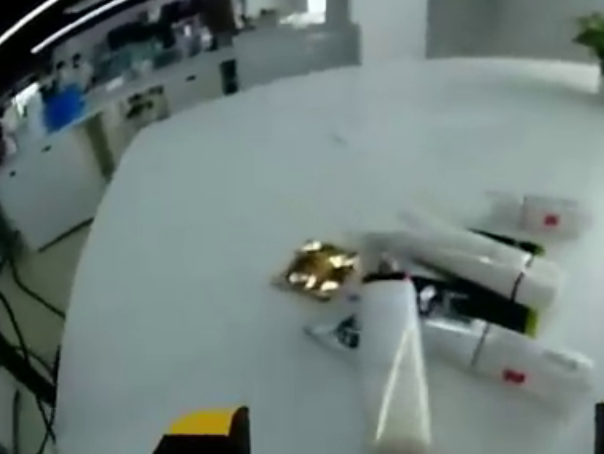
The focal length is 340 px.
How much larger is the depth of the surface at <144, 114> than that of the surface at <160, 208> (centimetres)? 341.4
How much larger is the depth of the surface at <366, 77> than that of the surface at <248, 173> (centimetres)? 37.5
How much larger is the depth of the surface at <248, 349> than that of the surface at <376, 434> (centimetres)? 10.5
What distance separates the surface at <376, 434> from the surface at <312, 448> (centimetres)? 5.6
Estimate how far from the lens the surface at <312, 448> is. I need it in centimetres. 18.4
